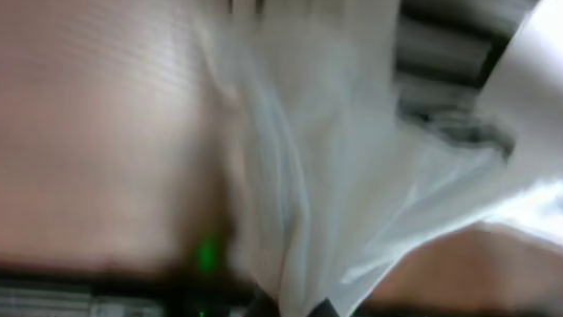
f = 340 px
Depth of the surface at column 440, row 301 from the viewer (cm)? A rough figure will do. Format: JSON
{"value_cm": 44}

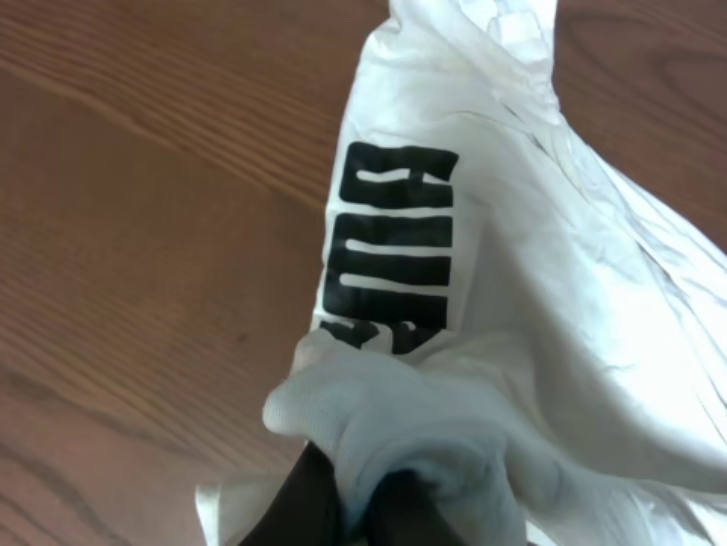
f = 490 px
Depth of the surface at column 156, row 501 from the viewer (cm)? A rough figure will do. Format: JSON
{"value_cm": 30}

